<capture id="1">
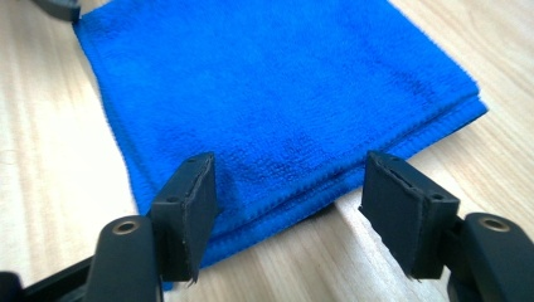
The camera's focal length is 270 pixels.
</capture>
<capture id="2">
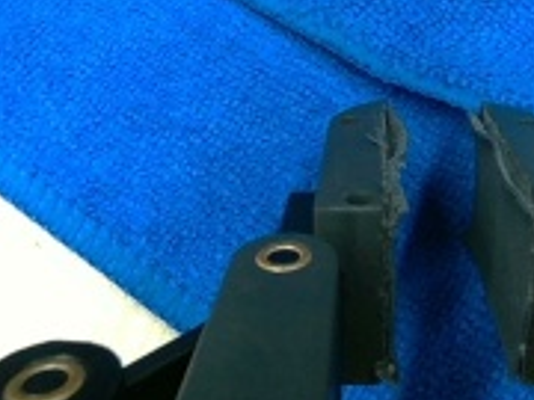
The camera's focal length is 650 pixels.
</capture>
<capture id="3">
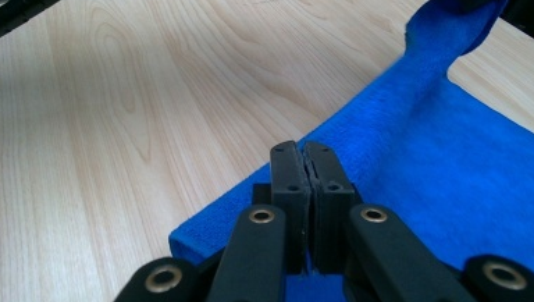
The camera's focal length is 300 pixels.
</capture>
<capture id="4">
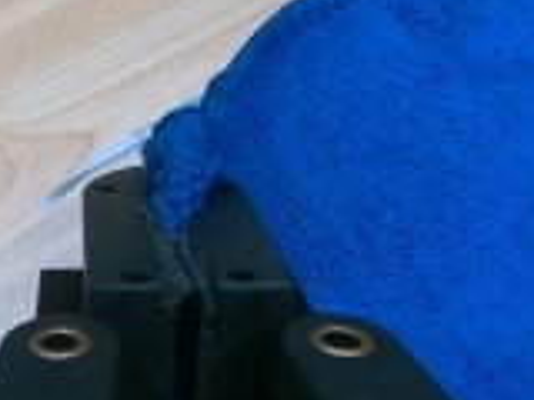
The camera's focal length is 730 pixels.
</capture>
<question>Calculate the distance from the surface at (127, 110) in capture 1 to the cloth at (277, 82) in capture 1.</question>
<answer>About 6.7 centimetres.</answer>
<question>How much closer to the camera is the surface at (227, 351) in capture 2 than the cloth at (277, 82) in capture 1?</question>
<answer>6.7 centimetres.</answer>
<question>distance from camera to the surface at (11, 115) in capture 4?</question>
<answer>About 17.1 centimetres.</answer>
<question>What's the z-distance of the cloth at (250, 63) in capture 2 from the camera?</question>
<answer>About 11.2 centimetres.</answer>
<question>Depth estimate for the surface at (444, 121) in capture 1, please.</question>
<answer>About 11.0 centimetres.</answer>
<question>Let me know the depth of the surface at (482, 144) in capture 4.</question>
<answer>About 17.7 centimetres.</answer>
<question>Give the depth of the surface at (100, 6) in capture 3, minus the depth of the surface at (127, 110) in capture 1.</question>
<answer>19.3 centimetres.</answer>
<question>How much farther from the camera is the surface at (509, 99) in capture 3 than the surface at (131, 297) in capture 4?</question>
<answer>20.6 centimetres.</answer>
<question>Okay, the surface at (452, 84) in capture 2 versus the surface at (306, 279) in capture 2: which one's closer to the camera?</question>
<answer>The surface at (306, 279) in capture 2.</answer>
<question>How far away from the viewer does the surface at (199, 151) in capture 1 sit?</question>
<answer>About 10.3 centimetres.</answer>
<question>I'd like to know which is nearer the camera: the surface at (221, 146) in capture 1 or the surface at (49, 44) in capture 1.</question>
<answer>The surface at (221, 146) in capture 1.</answer>
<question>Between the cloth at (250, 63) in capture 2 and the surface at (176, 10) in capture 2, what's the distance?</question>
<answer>About 1.8 centimetres.</answer>
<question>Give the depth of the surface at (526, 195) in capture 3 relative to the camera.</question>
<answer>About 22.2 centimetres.</answer>
